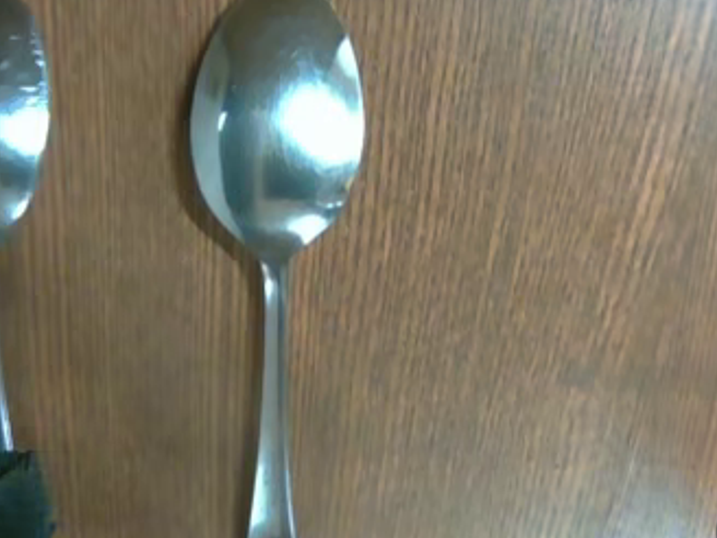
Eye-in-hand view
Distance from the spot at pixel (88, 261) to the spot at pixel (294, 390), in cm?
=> ~6.8 cm
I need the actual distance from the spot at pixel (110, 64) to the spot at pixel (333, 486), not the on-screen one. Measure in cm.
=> ~13.8 cm
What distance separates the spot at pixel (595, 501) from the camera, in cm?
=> ~22.3 cm
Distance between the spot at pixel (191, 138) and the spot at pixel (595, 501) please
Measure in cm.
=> ~16.3 cm
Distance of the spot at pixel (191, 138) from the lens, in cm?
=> ~17.2 cm
